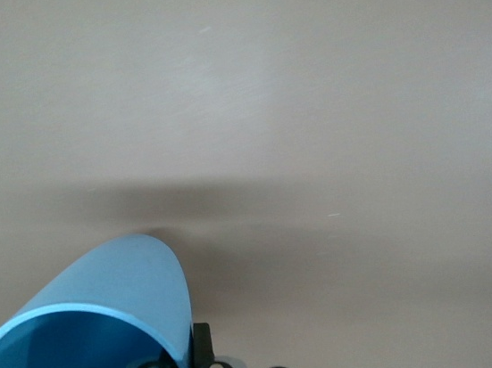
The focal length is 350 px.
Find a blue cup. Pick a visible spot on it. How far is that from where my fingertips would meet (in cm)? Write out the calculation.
Where the fingertips would meet: pixel (190, 342), depth ≈ 16.4 cm
Blue cup: pixel (116, 310), depth ≈ 11.6 cm
Ahead = object depth − fingertip depth = 11.6 − 16.4 = -4.8 cm
Right of the fingertips ≈ -2.2 cm
Down from the fingertips ≈ -2.9 cm
Straight-line distance = √(ahead² + right² + down²) = √((-4.8)² + (-2.2)² + (-2.9)²) = 6.0 cm
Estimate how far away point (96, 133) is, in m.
0.250
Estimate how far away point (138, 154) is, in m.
0.256
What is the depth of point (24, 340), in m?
0.148
